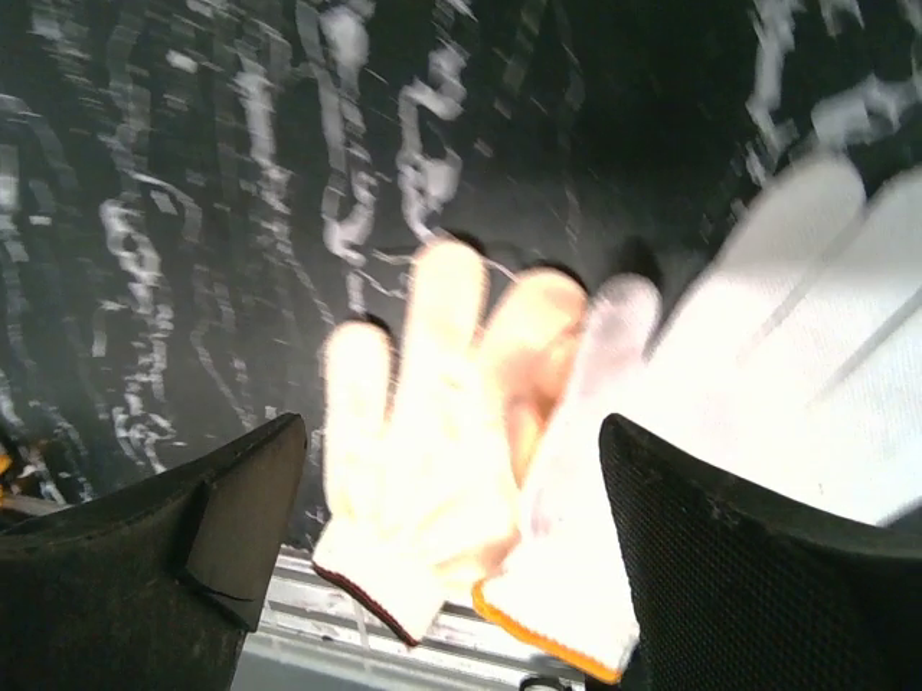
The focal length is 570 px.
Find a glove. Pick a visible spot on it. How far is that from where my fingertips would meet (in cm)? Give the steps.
Where the fingertips would meet: at (452, 426), depth ≈ 14.9 cm
Glove: at (424, 467), depth ≈ 26.3 cm
Ahead = object depth - fingertip depth = 26.3 - 14.9 = 11.4 cm
Right of the fingertips ≈ -1.5 cm
Down from the fingertips ≈ 3.4 cm
Total distance = √(ahead² + right² + down²) = √(11.4² + (-1.5)² + 3.4²) = 12.0 cm
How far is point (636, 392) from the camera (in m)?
0.215
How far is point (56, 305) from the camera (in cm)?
32.2
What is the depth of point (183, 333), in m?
0.294
